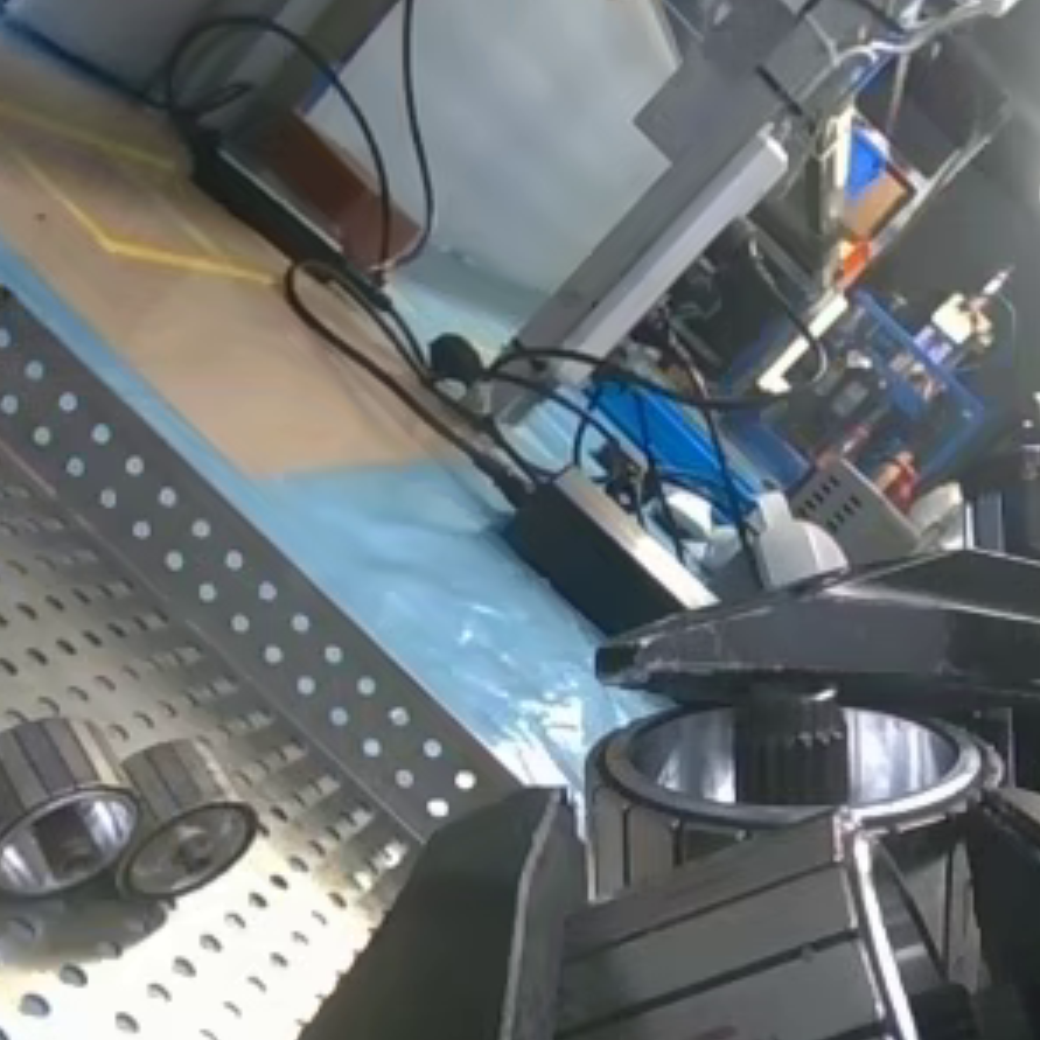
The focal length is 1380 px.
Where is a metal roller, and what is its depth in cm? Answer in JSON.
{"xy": [40, 800], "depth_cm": 26.6}
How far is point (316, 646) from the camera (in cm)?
43.3
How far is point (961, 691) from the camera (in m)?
0.138
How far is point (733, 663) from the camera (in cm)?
12.3
